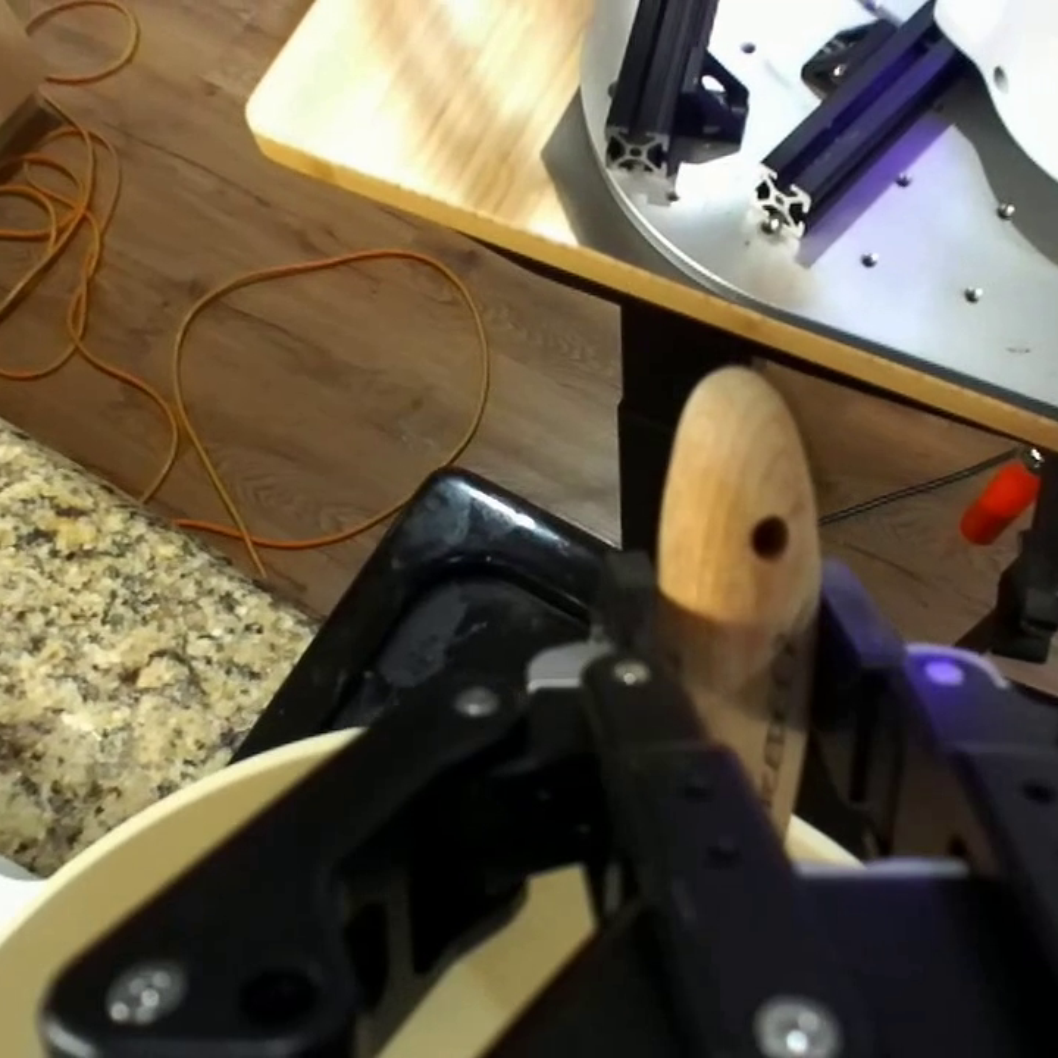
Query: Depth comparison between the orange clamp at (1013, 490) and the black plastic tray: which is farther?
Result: the orange clamp
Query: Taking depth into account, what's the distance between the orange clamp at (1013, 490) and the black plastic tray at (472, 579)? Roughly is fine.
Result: approximately 0.29 m
